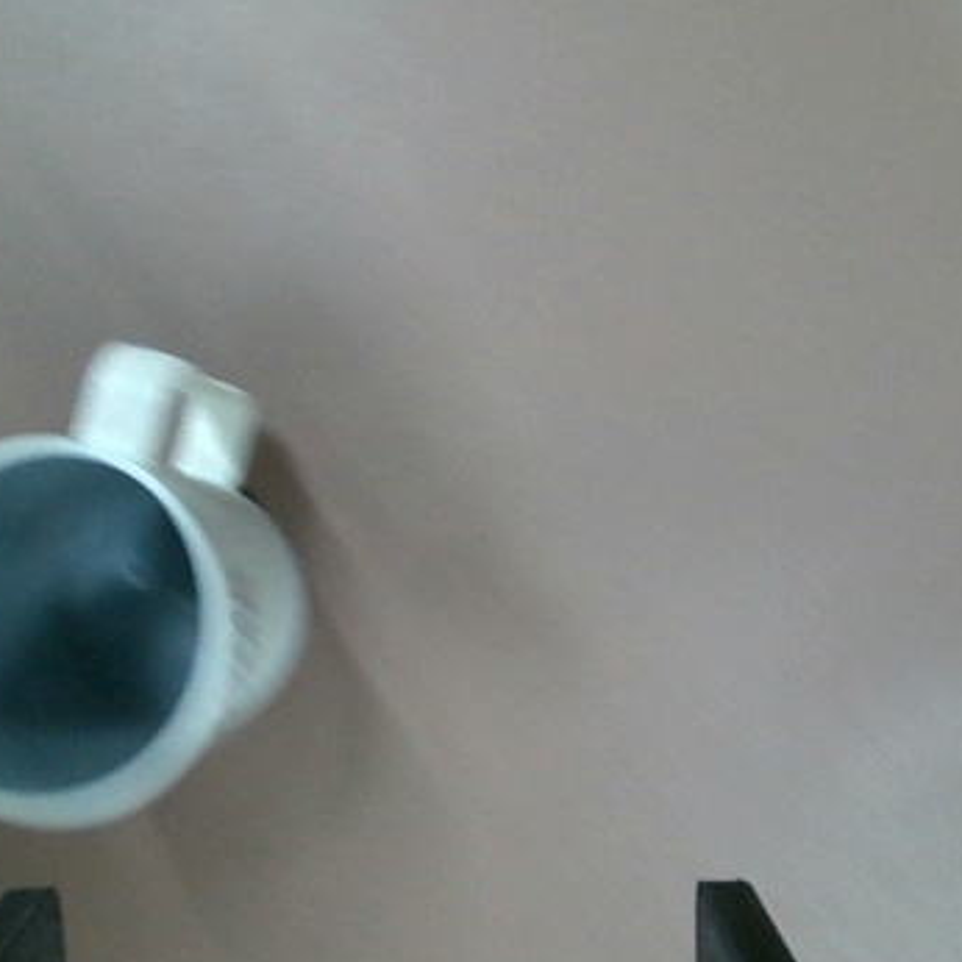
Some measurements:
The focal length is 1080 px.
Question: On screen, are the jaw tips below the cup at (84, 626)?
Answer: yes

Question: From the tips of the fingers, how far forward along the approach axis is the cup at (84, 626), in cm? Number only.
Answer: 14.6

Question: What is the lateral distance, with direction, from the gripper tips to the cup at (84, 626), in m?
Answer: left by 0.094

